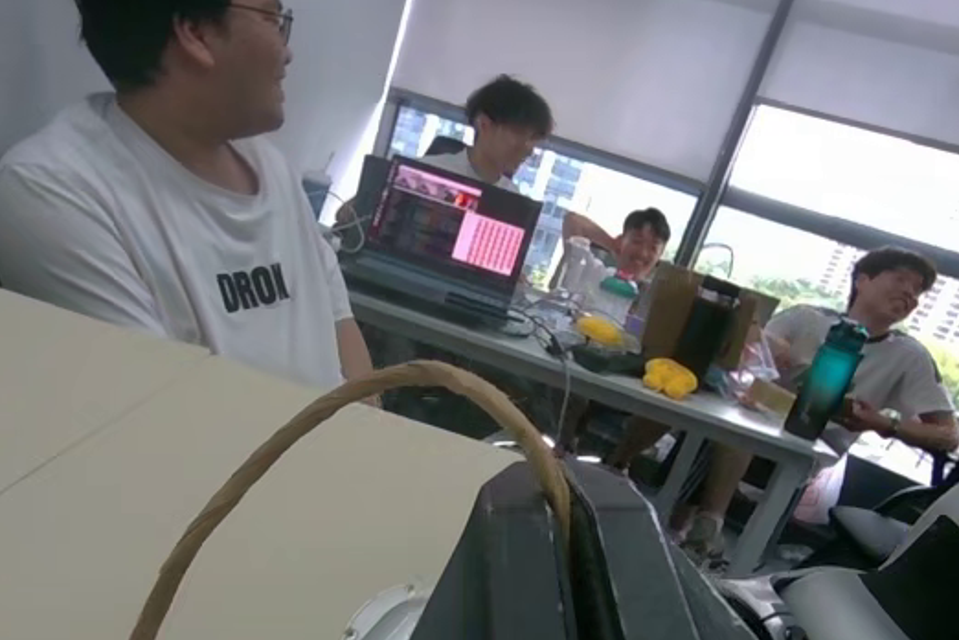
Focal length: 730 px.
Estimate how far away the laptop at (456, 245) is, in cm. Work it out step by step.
Real size ≈ 30.3 cm
Edges: (372, 218), (521, 267)
Size in the image = √((521 − 372)² + (267 − 218)²) = 157 px
Distance from the camera = focal length × real size ÷ size in the image = 730 × 30.3 ÷ 157 = 140.9 cm
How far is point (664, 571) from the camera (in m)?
0.069
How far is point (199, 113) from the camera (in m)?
0.850
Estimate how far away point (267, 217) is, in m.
0.939
